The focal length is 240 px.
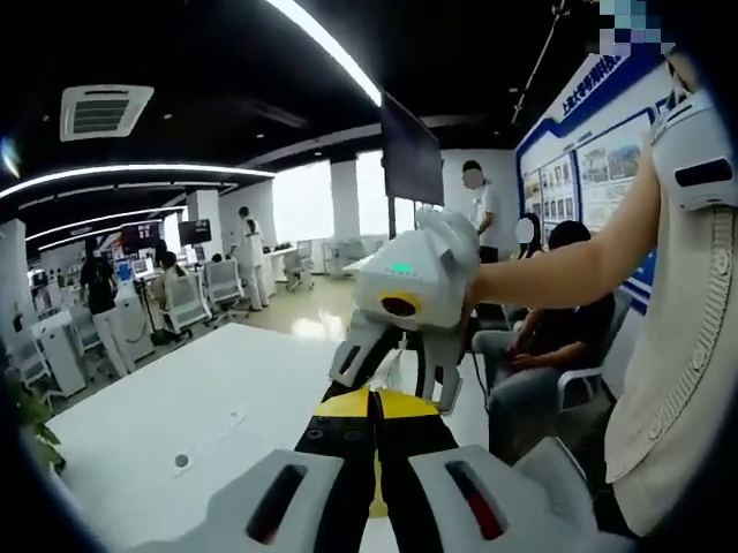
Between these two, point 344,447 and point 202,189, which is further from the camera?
point 202,189

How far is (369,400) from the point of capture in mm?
105

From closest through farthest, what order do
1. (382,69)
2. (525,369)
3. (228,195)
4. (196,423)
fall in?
(196,423) → (525,369) → (382,69) → (228,195)

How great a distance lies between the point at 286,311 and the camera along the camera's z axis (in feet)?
11.279

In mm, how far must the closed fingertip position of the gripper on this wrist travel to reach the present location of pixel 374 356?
71

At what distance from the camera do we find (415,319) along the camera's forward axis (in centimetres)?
16.2

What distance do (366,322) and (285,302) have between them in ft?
13.127

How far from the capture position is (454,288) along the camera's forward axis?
0.149 meters

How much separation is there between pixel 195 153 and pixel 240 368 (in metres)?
4.589

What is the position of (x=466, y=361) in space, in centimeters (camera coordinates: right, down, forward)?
(29.7, 27.1, 71.2)

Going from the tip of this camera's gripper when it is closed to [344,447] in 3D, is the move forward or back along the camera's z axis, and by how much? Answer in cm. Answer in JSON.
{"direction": "back", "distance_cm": 6.3}

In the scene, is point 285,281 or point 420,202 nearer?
point 420,202

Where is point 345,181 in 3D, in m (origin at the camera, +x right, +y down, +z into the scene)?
(-0.618, -2.058, 4.963)

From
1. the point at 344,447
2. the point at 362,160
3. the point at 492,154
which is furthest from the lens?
the point at 362,160

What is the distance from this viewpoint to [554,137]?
6.199 feet

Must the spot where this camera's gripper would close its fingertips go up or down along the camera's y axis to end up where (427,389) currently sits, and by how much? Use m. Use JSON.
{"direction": "down", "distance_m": 0.036}

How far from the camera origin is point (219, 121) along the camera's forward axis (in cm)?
246.4

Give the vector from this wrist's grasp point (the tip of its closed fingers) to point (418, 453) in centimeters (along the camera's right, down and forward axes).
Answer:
(1.6, 0.2, -6.6)

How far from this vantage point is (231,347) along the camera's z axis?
858 millimetres

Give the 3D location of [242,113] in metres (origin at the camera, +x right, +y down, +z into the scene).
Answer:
(-1.841, -2.292, 2.481)

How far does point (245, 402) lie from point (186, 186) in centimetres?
660.5

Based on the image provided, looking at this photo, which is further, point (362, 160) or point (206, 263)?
point (362, 160)

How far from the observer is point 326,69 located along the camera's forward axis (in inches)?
76.59

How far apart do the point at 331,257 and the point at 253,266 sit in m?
1.865

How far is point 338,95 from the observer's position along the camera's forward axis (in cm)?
261.0

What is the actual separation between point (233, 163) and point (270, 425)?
546.1cm

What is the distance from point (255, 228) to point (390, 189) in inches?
132.25
